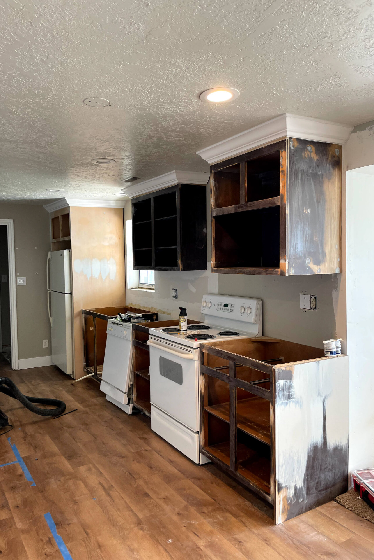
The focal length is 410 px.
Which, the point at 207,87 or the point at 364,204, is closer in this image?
the point at 207,87

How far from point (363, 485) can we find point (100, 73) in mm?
2620

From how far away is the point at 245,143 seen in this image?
2598mm

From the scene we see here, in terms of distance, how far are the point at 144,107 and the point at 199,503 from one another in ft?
7.55

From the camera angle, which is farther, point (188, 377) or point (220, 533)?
point (188, 377)

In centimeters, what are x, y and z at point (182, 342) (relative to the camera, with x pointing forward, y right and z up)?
(305, -3, -47)

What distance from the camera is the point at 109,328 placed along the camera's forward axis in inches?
176

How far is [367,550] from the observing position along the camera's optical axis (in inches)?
80.7

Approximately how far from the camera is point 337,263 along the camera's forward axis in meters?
2.53

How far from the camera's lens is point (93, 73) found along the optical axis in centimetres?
169

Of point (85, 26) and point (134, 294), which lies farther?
point (134, 294)

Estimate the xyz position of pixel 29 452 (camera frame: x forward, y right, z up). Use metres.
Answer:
(3.24, -1.25, -1.37)

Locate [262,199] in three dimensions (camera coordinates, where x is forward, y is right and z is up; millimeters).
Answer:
(2648, 489, 520)

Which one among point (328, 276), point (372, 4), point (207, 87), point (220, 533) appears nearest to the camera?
point (372, 4)

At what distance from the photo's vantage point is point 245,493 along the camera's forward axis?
259 cm

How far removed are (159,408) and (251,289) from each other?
1277 millimetres

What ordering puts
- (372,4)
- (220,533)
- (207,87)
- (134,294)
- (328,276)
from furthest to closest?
(134,294) → (328,276) → (220,533) → (207,87) → (372,4)

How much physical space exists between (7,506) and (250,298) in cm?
216

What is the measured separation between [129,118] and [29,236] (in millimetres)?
4052

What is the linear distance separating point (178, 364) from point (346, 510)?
55.7 inches

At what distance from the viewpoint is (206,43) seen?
4.87 ft

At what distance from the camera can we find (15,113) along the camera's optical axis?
7.01 feet

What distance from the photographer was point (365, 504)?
2404 mm
